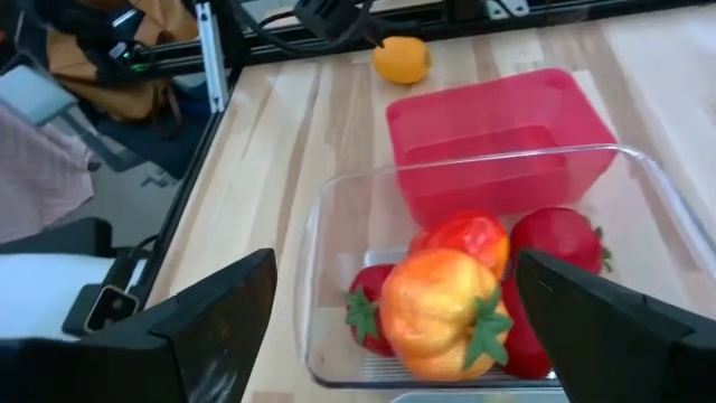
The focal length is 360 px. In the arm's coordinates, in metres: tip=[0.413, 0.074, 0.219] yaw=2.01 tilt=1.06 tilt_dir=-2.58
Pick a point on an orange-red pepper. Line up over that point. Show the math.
Orange-red pepper: pixel (440, 310)
Spot straight below the gripper: (423, 372)
Gap right in the picture ≈ 0.013 m
Gap up in the picture ≈ 0.025 m
Picture right, in the arm's axes = (cos(yaw), sin(yaw)) = (cos(2.01), sin(2.01)) = (-0.425, 0.905)
Picture up, in the arm's axes = (-sin(yaw), cos(yaw)) = (-0.905, -0.425)
Move = gap right × picture right + gap up × picture up = 0.013 × (-0.425, 0.905) + 0.025 × (-0.905, -0.425) = (-0.028, 0.001) m
Target = tip + move = (0.413, 0.074) + (-0.028, 0.001) = (0.385, 0.075) m
Length of the move = √((-0.028)² + 0.001²) = 0.028 m
Lined up before moving (within 0.02 m)? 0.028 ≥ 0.02, so no
